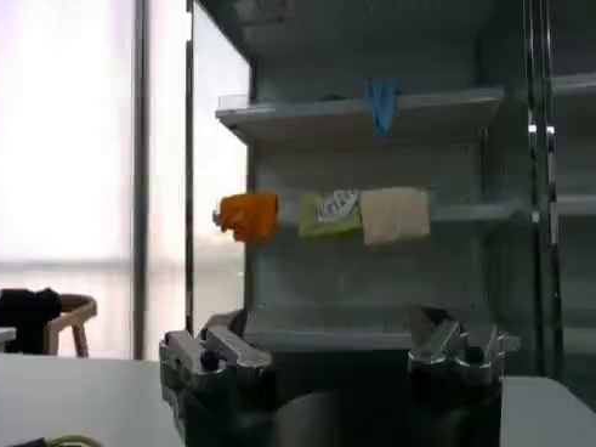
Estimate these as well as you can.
- Along the viewing direction, how far away is the point at (329, 176)? Report lengths in m. No need to be exact.
- 1.6 meters
- Along the viewing direction, how far away is the point at (295, 129)? Report lengths in m. No need to be exact.
- 1.4 meters
- Along the viewing direction, how far away is the point at (78, 216)? Report lengths in m. No need to be exact.
- 2.2 meters
- Along the viewing direction, how far away is the point at (103, 242)? Report lengths in m. No need to be exact.
- 2.1 meters
- Along the viewing direction, how far away is the point at (464, 316)? Report lengths in m. No need to be exact.
- 1.3 meters
- Along the viewing direction, how far away is the point at (330, 27)? Report lengths in m. No need to be exact.
- 1.5 meters
- So how far away from us is the point at (376, 124) in this picture? Report lengths in m. No need to be exact.
- 1.2 meters
- Measure how far the point at (103, 242) and the point at (330, 27) are from each other. Report lengths in m. No need to be exact.
- 1.6 meters
